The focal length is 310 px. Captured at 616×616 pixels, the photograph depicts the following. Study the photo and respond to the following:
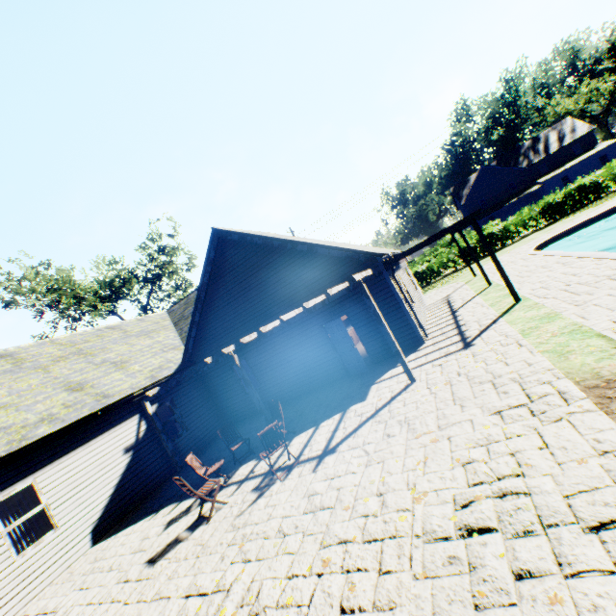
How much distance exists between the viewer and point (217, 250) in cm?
1326

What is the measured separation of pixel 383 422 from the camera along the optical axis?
6.80 m

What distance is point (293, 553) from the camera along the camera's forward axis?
4.38m

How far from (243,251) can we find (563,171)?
57511 millimetres

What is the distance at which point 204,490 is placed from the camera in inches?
274

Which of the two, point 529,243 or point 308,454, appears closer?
point 308,454

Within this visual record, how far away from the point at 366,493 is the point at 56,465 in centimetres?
945

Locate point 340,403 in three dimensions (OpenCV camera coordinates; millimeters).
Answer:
(990, 2939, 9453)

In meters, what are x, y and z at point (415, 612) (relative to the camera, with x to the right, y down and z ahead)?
(0.99, 2.80, 2.84)

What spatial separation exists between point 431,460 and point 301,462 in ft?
10.7

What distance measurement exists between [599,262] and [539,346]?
5.53 m

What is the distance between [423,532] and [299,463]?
12.5 ft

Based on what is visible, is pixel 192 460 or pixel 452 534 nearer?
pixel 452 534

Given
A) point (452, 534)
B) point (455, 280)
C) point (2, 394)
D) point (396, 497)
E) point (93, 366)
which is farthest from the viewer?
point (455, 280)

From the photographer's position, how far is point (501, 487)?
362 cm

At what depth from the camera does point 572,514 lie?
2.94 metres

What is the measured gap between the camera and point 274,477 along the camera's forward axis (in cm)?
697

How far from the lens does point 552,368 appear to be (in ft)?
17.7

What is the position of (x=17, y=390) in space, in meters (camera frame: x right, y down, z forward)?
(-10.14, 2.88, 10.77)

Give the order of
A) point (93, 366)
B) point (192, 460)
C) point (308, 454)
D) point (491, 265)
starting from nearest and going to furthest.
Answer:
point (308, 454) < point (192, 460) < point (93, 366) < point (491, 265)

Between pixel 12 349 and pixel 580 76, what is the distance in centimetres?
10758

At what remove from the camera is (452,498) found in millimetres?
3848
